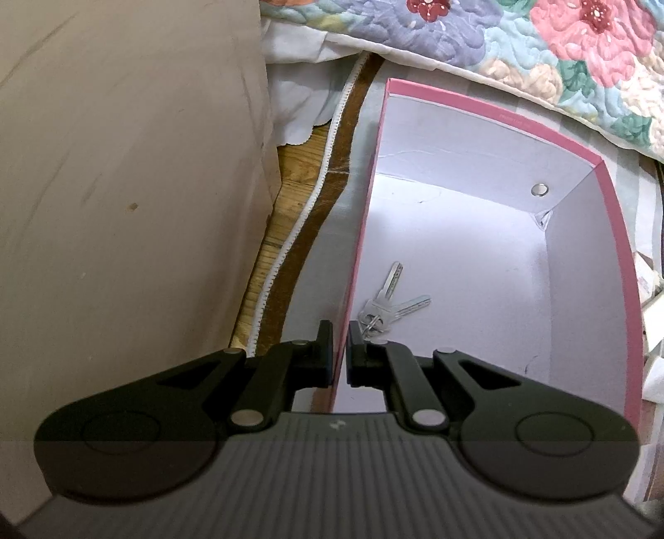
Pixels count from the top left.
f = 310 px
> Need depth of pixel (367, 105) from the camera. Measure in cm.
28.2 cm
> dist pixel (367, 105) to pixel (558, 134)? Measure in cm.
18.2 cm
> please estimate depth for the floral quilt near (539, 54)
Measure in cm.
20.2 cm
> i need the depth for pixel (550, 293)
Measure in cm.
24.6 cm
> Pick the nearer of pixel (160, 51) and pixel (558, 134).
pixel (160, 51)
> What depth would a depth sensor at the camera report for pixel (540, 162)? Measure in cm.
21.7 cm
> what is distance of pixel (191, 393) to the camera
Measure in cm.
6.6 cm
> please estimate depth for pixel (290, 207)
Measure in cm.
27.3 cm
